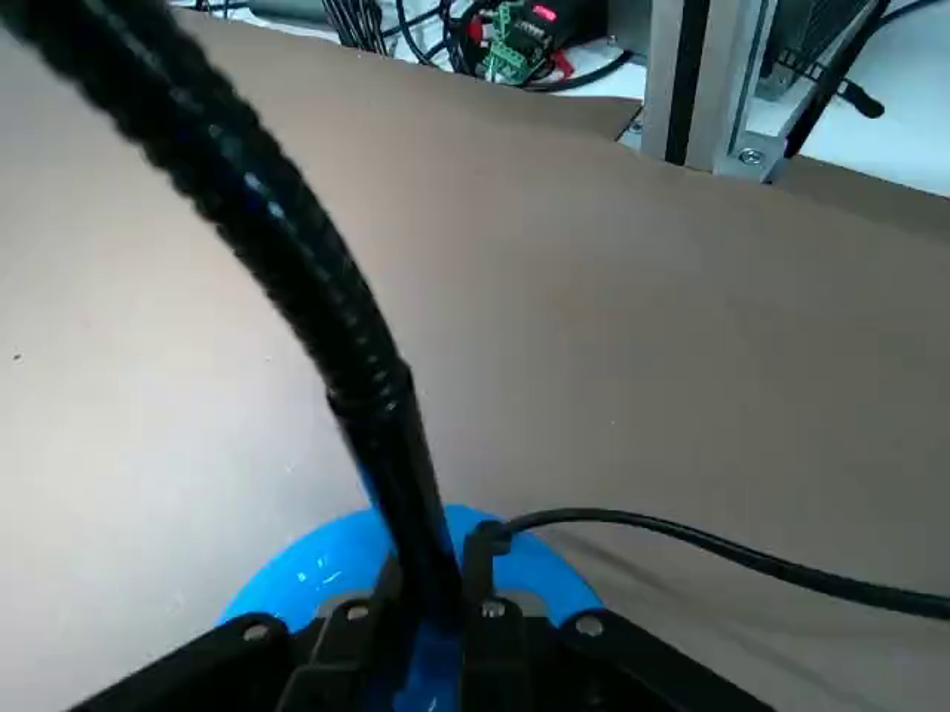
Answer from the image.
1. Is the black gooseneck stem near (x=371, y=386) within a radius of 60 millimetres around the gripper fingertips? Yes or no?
no
